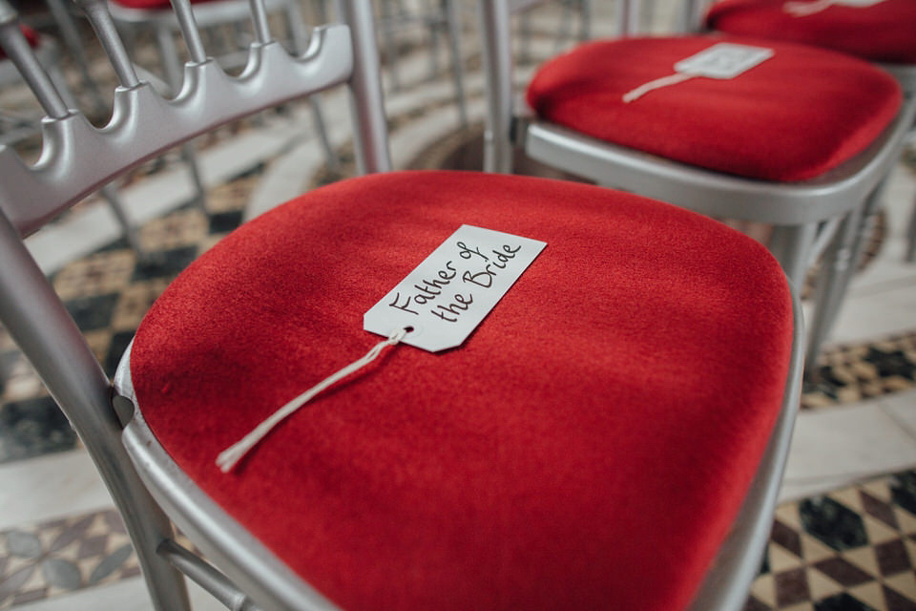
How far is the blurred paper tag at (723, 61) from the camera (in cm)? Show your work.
Opposite edges: (676, 62), (764, 61)
Physical size ~ 10.0 cm
Size in pixels = sqrt((764 - 676)**2 + (62 - 61)**2) = 88 px
Focal length ~ 560 px
Depth = focal length * physical size / size in pixels = 560 * 10.0 / 88 = 63.6 cm
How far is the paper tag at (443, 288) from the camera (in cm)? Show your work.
Opposite edges: (362, 328), (545, 244)
Physical size ~ 12.8 cm
Size in pixels = sqrt((545 - 362)**2 + (328 - 244)**2) = 201 px
Depth = focal length * physical size / size in pixels = 560 * 12.8 / 201 = 35.7 cm
